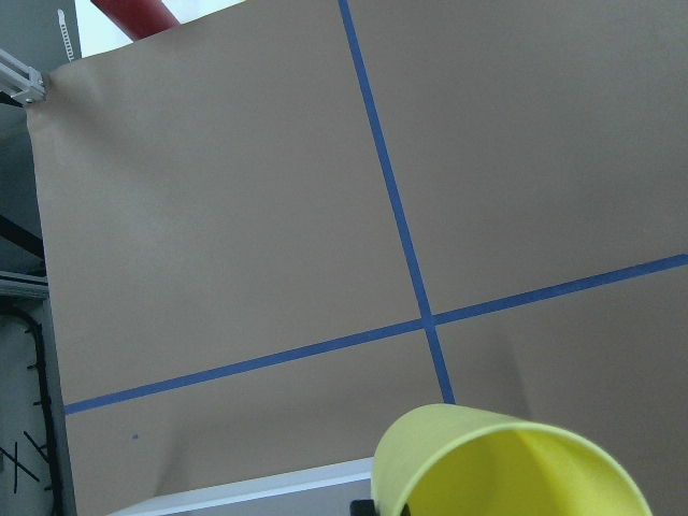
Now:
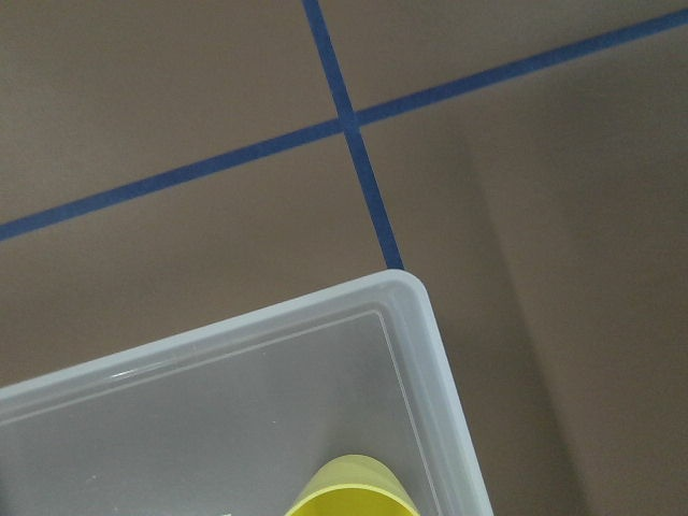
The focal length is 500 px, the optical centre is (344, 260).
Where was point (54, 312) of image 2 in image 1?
[213, 417]
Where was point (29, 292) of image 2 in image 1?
[197, 401]
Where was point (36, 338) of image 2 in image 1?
[200, 434]
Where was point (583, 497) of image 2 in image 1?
out of view
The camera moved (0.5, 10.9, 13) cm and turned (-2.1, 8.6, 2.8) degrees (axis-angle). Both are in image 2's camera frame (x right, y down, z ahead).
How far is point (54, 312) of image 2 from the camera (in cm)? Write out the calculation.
In image 1: (213, 417)
Lens distortion: small
Without the rotation = (213, 417) rotated by (2.1, -8.6, -2.8) degrees = (139, 413)
Parallax in y = 413 − 312 = 101 px
Pixels from centre = 413 − 260 = 153 px
Depth = (focal length × move down − pixels from centre × move ahead) / parallax = (500 × 10.9 − 153 × 13) / 101 = (5450 − 1989) / 101 = 3461 / 101 = 34.3 cm
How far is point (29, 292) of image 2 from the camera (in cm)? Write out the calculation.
In image 1: (197, 401)
Lens distortion: small
Without the rotation = (197, 401) rotated by (2.1, -8.6, -2.8) degrees = (120, 398)
Parallax in y = 398 − 292 = 106 px
Pixels from centre = 398 − 260 = 138 px
Depth = (focal length × move down − pixels from centre × move ahead) / parallax = (500 × 10.9 − 138 × 13) / 106 = (5450 − 1794) / 106 = 3656 / 106 = 34.5 cm
